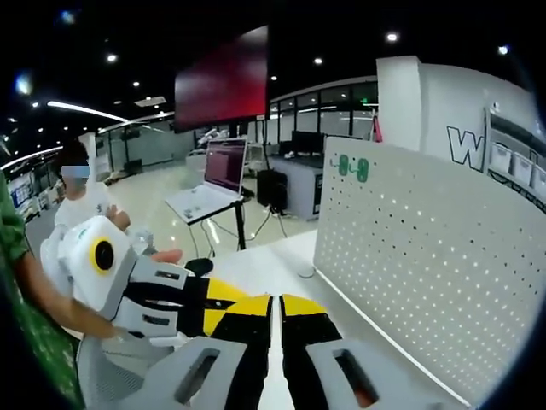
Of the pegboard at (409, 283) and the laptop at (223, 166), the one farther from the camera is the laptop.
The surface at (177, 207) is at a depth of 68.0 centimetres.
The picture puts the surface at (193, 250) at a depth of 193.1 centimetres.
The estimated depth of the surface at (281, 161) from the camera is 266.4 centimetres.
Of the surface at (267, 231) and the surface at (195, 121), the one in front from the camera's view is the surface at (195, 121).
